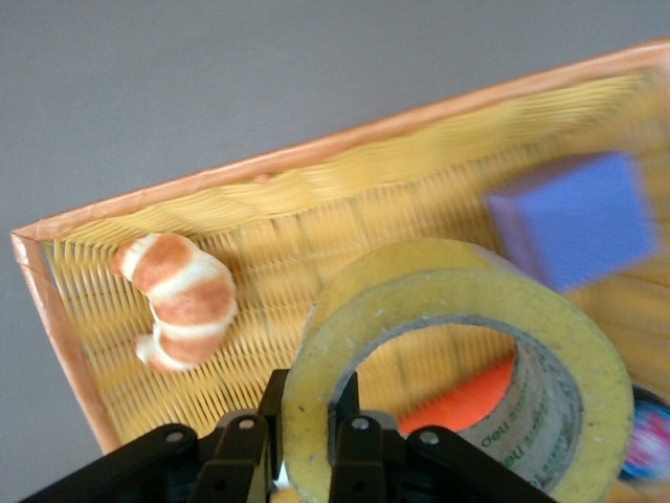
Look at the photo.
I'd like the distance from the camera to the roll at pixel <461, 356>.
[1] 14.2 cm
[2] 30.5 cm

2

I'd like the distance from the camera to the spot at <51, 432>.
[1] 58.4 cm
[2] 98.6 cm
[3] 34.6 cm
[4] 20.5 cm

3

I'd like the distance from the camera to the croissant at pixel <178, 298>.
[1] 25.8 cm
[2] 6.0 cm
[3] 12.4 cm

1

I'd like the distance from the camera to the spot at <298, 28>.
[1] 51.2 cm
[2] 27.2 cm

2

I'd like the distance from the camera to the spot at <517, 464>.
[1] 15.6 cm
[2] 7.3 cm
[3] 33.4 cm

1

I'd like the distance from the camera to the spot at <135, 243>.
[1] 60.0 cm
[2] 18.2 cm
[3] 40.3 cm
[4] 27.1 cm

4

